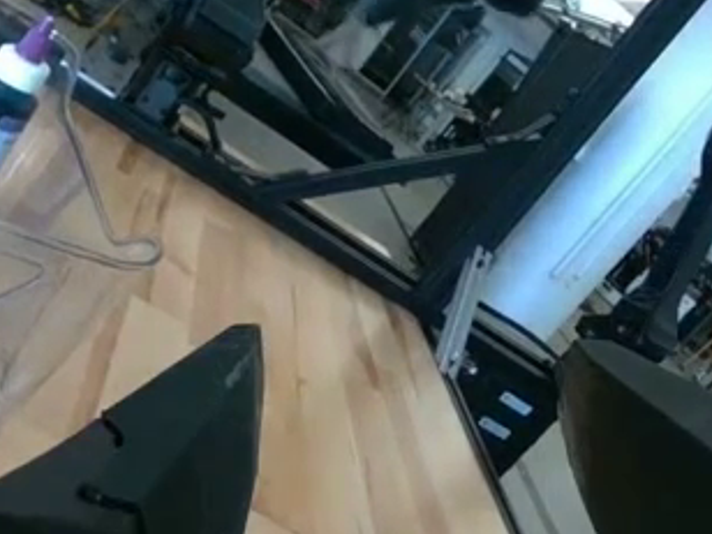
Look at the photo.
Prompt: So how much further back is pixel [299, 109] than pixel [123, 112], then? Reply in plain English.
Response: 42.8 centimeters behind.

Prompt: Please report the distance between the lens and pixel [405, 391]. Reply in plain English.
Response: Around 62.9 centimeters.

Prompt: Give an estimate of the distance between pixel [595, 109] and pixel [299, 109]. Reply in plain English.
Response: My estimate is 48.3 centimeters.

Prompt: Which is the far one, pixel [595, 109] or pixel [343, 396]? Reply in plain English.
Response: Looks like pixel [595, 109].

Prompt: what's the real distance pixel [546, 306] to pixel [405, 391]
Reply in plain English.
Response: Just about 346.3 centimeters.

